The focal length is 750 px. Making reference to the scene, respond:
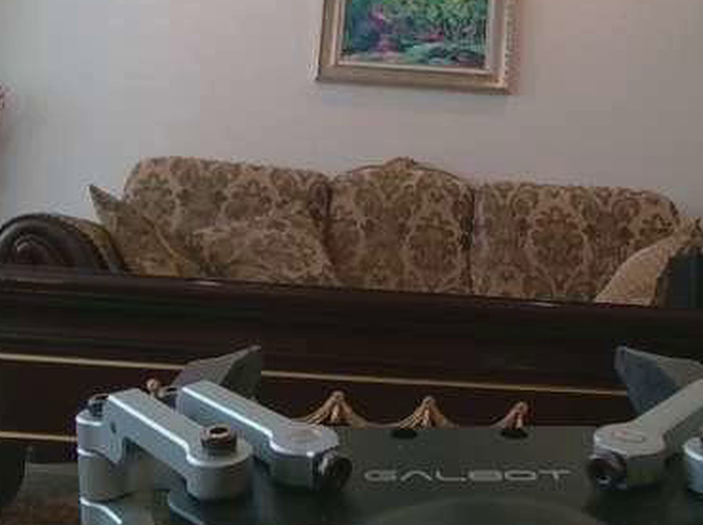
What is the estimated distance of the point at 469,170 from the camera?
3.032 meters

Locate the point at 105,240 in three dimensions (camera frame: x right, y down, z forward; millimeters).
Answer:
(-715, -69, 2237)

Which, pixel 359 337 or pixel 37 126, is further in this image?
pixel 37 126

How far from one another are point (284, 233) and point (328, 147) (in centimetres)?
62.0

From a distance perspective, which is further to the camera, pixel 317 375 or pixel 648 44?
pixel 648 44

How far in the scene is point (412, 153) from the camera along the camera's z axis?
3.049 meters

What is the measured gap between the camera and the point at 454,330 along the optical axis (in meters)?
0.902

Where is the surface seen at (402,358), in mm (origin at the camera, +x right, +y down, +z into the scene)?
(63, 115, 913)

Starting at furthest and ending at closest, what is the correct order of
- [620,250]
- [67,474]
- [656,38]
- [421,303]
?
[656,38] > [620,250] > [67,474] > [421,303]

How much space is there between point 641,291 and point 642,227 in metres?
0.558

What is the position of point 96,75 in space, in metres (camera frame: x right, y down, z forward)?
(-1.066, -0.790, 3.136)

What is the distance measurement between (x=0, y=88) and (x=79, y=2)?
1.587ft

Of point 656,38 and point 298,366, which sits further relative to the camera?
point 656,38

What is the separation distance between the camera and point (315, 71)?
3.086 metres

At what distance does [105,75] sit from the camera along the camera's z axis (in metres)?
3.134

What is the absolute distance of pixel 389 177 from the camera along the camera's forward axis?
2804mm

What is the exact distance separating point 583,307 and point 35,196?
9.039 ft

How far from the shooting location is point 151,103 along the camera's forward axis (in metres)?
3.117

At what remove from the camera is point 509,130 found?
3030 millimetres

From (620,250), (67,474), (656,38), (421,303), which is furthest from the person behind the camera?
(656,38)

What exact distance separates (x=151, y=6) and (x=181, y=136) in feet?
1.914

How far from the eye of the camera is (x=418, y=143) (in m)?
3.050
